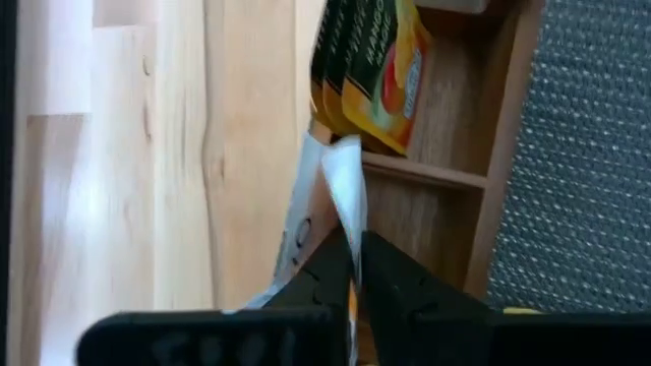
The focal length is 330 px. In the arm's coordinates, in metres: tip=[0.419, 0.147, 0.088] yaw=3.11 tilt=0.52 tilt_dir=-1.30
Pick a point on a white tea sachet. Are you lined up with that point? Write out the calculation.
White tea sachet: at (336, 193)
Where the gripper would land: (369, 240)
Gap right in the picture ≈ -0.004 m
Gap up in the picture ≈ 0.015 m
Picture right, in the arm's axes = (cos(yaw), sin(yaw)) = (cos(3.11), sin(3.11)) = (-1.000, 0.032)
Picture up, in the arm's axes = (-sin(yaw), cos(yaw)) = (-0.032, -1.000)
Move = gap right × picture right + gap up × picture up = -0.004 × (-1.000, 0.032) + 0.015 × (-0.032, -1.000) = (0.004, -0.015) m
Goal = tip + move = (0.419, 0.147) + (0.004, -0.015) = (0.423, 0.132) m
Distance to move = √(0.004² + (-0.015)²) = 0.016 m
Lined up (within 0.02 m)? 0.016 < 0.02, so yes
